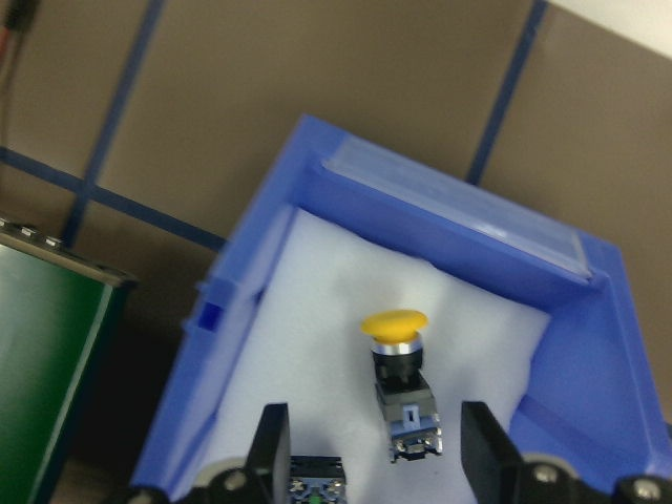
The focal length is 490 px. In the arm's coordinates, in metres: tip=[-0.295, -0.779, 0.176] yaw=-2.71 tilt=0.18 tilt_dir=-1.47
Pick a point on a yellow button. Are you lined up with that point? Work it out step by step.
Yellow button: at (396, 365)
Where the gripper would land: (345, 359)
Error right in the picture: about 0.026 m
Error up in the picture: about 0.001 m
Picture right, in the arm's axes = (cos(yaw), sin(yaw)) = (cos(-2.71), sin(-2.71)) = (-0.908, -0.418)
Picture up, in the arm's axes = (-sin(yaw), cos(yaw)) = (0.418, -0.908)
Move = error right * picture right + error up * picture up = 0.026 * (-0.908, -0.418) + 0.001 * (0.418, -0.908) = (-0.023, -0.012) m
Target = tip + move = (-0.295, -0.779) + (-0.023, -0.012) = (-0.318, -0.791) m
Length of the move = sqrt((-0.023)^2 + (-0.012)^2) = 0.026 m
Lined up (within 0.02 m)? 0.026 >= 0.02, so no
